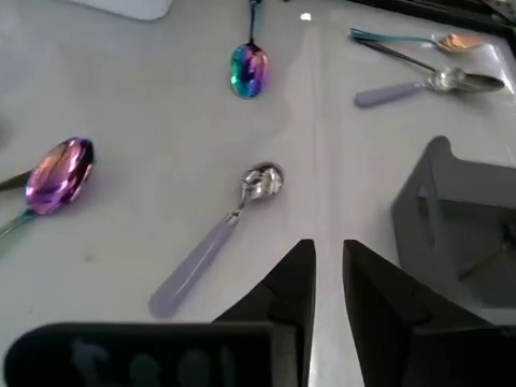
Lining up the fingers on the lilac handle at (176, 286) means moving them 100 mm to the left and 99 mm down.
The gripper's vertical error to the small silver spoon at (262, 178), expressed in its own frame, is 43 mm down.
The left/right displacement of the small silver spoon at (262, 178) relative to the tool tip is 42 mm to the left.
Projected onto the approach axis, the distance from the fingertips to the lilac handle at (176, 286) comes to 123 mm.
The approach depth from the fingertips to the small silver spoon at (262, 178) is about 213 mm.
